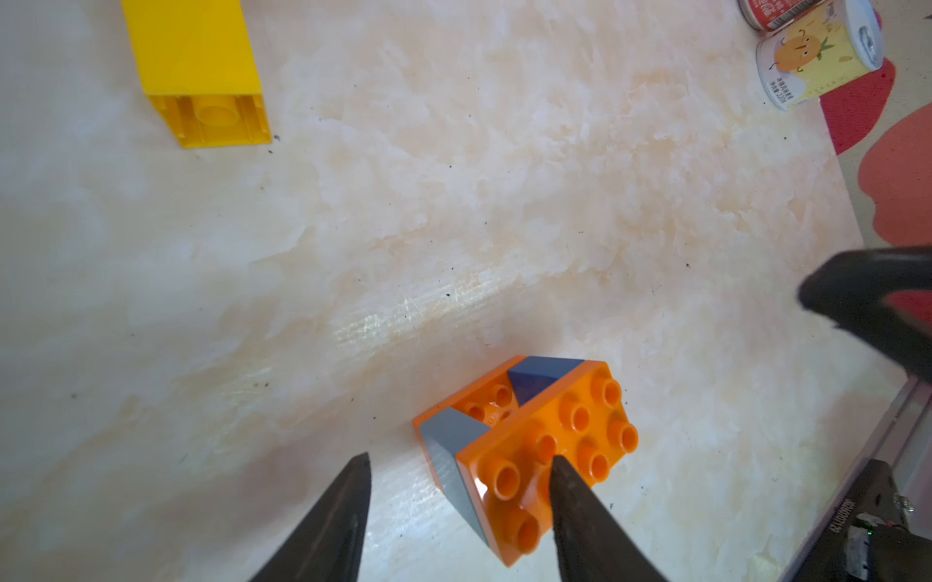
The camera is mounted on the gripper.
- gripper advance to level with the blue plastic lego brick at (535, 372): 4.7cm.
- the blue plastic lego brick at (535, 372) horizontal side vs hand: Right.
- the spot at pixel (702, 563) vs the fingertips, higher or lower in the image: Lower.
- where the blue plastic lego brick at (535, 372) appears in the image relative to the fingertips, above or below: Above.
